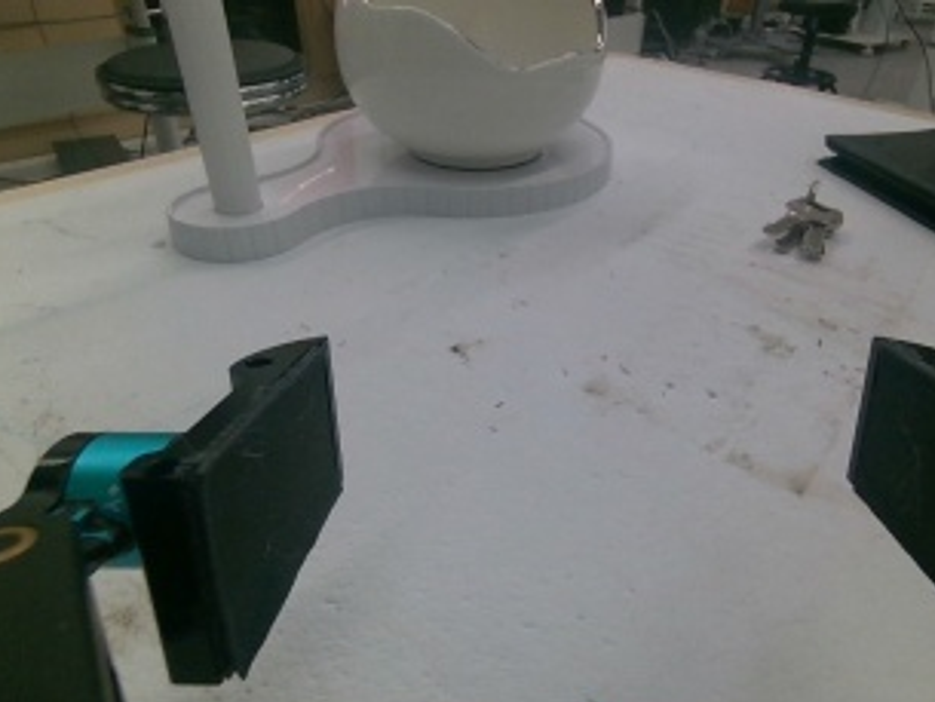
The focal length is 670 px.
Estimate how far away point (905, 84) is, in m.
2.889
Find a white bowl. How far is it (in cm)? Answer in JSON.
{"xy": [470, 72], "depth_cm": 29.3}
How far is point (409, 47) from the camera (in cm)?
29.0
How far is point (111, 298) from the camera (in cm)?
25.1
